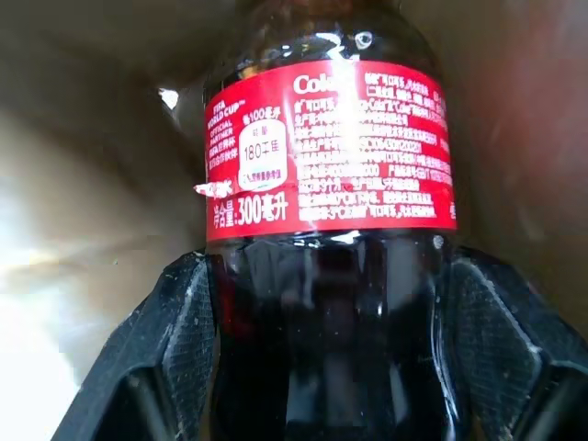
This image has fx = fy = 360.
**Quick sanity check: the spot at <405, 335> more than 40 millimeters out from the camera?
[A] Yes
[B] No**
[A]

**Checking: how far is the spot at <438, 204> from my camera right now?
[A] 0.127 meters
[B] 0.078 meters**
[B]

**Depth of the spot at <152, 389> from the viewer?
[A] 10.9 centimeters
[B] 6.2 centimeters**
[B]

